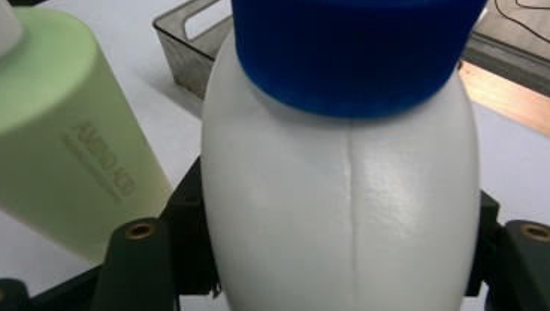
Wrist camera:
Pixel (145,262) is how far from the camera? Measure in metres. About 0.062 metres.
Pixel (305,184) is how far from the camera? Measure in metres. About 0.064 metres.
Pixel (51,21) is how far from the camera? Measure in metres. About 0.135 metres.
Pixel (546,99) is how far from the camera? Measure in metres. About 0.398 metres.
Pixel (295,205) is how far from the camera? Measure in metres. About 0.063 metres.
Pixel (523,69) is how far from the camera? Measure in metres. About 1.327 metres.
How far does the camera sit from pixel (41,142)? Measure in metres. About 0.121 metres.
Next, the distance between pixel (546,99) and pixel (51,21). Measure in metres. About 0.511 metres.
